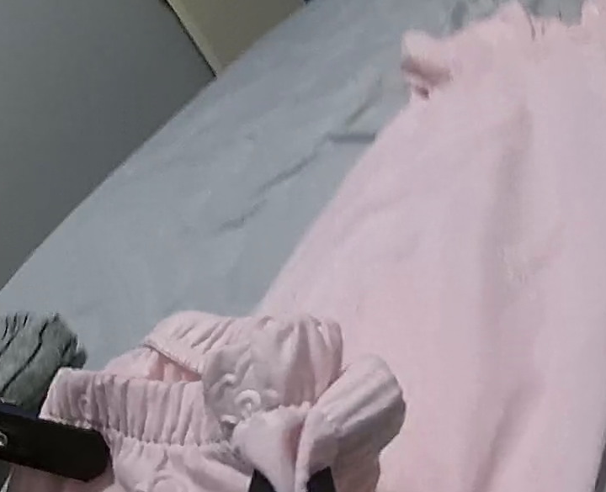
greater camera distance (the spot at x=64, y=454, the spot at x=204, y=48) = spot at x=204, y=48
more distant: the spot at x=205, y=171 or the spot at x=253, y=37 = spot at x=253, y=37
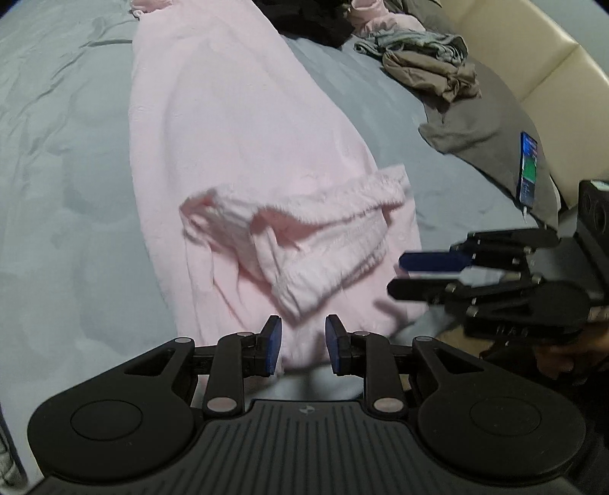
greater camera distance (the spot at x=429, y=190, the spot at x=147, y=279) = spot at x=429, y=190
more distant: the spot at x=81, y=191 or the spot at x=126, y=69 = spot at x=126, y=69
